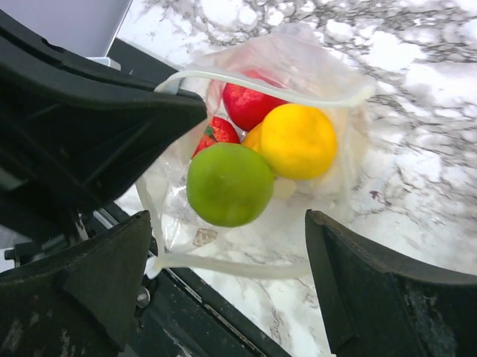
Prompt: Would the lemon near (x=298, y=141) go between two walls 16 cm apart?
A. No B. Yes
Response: B.

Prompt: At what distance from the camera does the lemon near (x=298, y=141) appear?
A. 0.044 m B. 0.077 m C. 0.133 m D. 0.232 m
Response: D.

